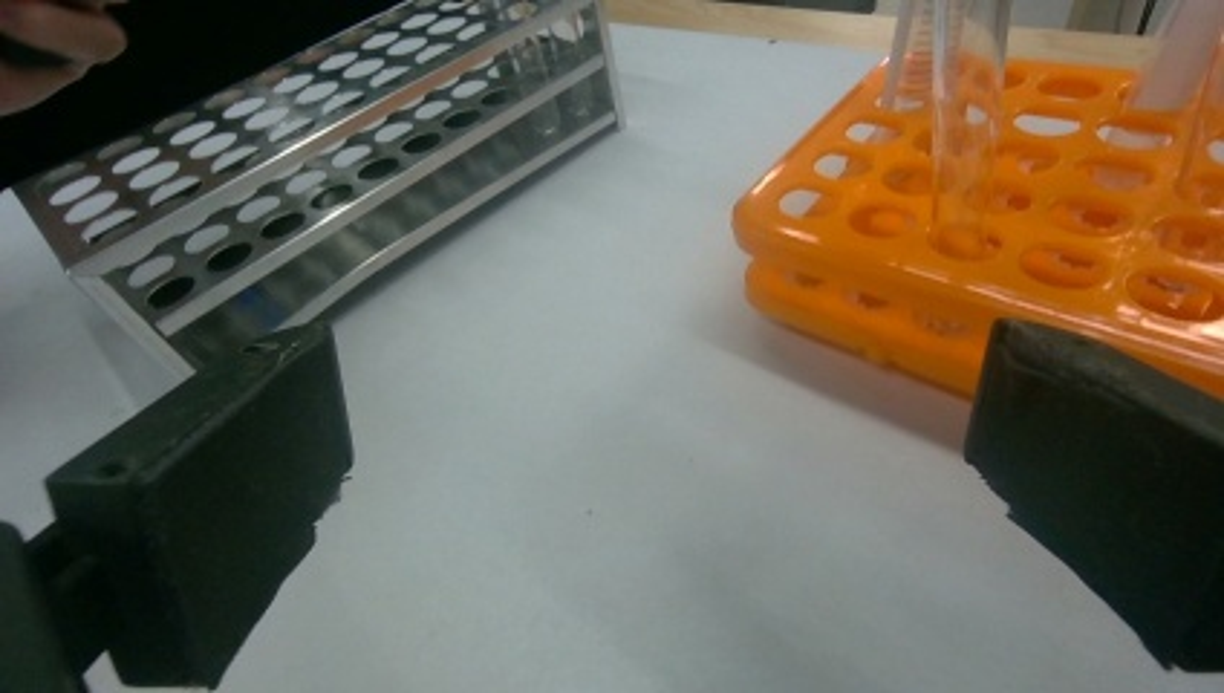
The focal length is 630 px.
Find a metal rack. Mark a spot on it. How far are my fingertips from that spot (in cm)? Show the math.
Where the fingertips would meet: at (660, 382), depth ≈ 11.2 cm
Metal rack: at (209, 238), depth ≈ 24.9 cm
Ahead = object depth − fingertip depth = 24.9 − 11.2 = 13.7 cm
Right of the fingertips ≈ -16.9 cm
Down from the fingertips ≈ -5.0 cm
Distance = √(ahead² + right² + down²) = √(13.7² + (-16.9)² + (-5.0)²) = 22.3 cm
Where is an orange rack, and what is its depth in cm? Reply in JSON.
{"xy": [1104, 264], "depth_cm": 15.0}
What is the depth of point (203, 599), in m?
0.06
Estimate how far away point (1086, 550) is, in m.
0.07
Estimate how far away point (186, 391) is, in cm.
6.9
